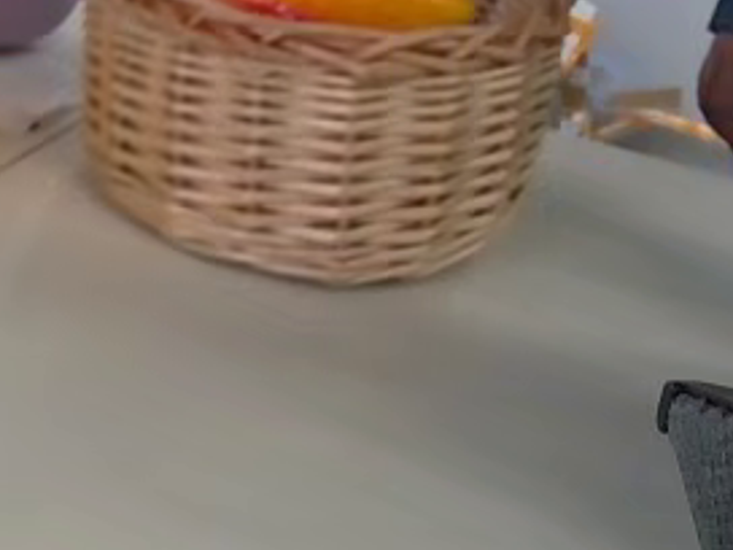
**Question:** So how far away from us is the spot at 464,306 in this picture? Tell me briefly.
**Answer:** The spot at 464,306 sits 16.9 inches from the camera.

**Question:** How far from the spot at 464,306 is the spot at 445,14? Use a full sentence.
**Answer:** The distance from the spot at 445,14 to the spot at 464,306 is 4.8 inches.

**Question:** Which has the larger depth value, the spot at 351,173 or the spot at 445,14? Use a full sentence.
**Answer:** Of the spot at 351,173 and the spot at 445,14, the one farther from the camera is the spot at 445,14.

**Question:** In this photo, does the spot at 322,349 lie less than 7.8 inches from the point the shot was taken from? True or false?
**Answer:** False

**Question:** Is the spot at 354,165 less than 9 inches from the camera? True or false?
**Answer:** False

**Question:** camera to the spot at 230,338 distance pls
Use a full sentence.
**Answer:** The distance between the lens and the spot at 230,338 is 14.3 inches.

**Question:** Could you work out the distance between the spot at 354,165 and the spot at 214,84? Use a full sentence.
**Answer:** In the real scene, the spot at 354,165 and the spot at 214,84 are separated by 2.3 inches, point to point.

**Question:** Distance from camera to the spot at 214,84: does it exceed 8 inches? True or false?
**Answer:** True

